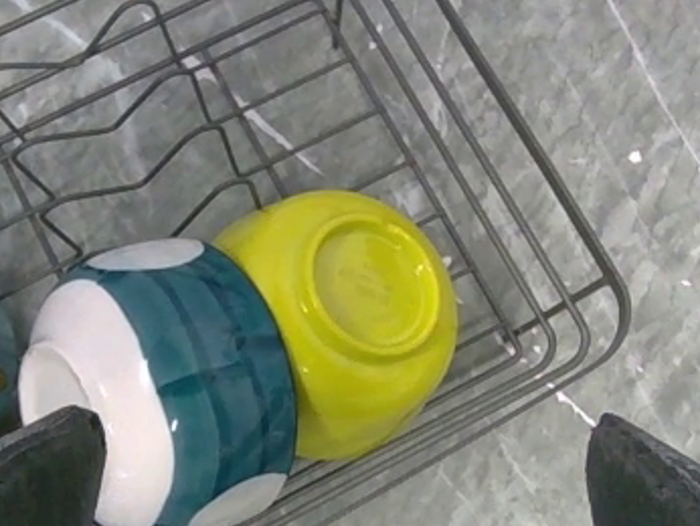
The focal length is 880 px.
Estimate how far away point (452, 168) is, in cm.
43.7
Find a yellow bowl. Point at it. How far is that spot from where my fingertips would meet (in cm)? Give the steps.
Where the fingertips would meet: pixel (340, 428), depth: about 14.9 cm
Yellow bowl: pixel (338, 259), depth: about 33.1 cm
Forward = object depth - fingertip depth = 33.1 - 14.9 = 18.2 cm
Right of the fingertips: about -0.8 cm
Down from the fingertips: about -4.2 cm
Distance = sqrt(forward^2 + right^2 + down^2) = sqrt(18.2^2 + (-0.8)^2 + (-4.2)^2) = 18.7 cm
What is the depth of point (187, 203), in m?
0.433
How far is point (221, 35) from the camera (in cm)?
44.1
